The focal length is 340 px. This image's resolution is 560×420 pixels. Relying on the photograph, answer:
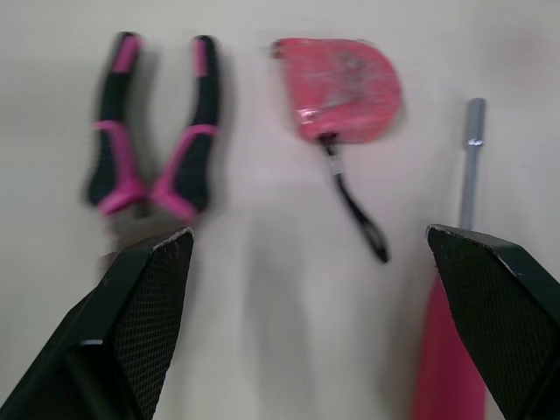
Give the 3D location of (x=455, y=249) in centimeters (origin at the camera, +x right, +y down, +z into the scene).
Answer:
(4.4, 1.0, 8.7)

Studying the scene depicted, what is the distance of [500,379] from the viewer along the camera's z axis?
69 millimetres

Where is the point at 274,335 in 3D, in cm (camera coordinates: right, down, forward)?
(-0.3, 4.8, 13.3)

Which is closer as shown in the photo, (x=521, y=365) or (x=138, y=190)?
(x=521, y=365)

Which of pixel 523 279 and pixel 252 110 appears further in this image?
pixel 252 110

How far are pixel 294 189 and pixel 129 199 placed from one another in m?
0.071

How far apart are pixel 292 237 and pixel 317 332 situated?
41mm

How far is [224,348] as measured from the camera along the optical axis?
129 millimetres

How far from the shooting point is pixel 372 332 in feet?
0.455

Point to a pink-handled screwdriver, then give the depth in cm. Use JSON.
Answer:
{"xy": [469, 175], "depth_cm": 17.4}

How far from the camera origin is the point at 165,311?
76 mm

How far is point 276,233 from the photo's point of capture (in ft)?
0.497

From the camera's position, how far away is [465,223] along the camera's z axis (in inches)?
6.38

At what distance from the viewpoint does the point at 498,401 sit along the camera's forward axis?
0.228 ft

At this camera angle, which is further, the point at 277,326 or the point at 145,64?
the point at 145,64

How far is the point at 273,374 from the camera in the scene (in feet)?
0.419

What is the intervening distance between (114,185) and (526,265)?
0.432 feet

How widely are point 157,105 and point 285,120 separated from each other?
6.4cm
